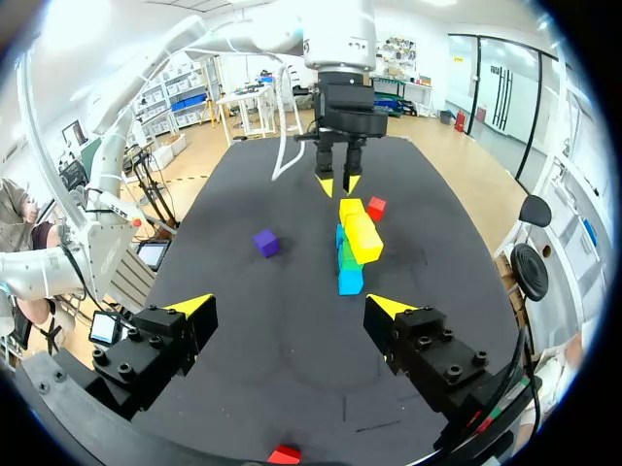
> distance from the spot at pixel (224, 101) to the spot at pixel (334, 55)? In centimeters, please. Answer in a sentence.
The segment joining the spot at pixel (224, 101) and the spot at pixel (334, 55) has a length of 210.1 cm.
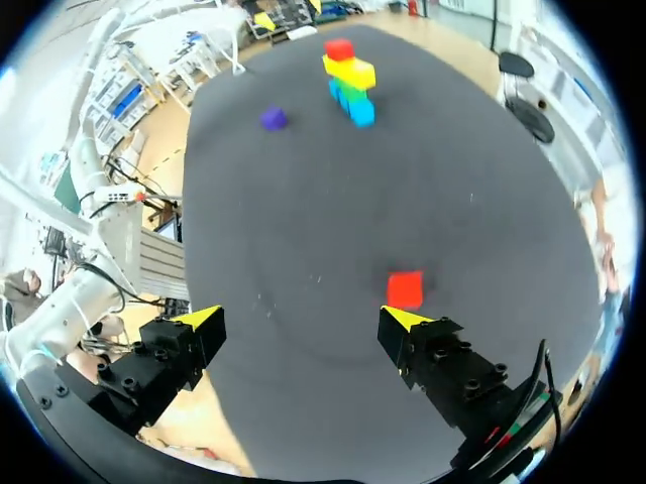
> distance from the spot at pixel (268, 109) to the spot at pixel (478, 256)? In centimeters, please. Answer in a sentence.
The segment joining the spot at pixel (268, 109) and the spot at pixel (478, 256) has a length of 43.5 cm.
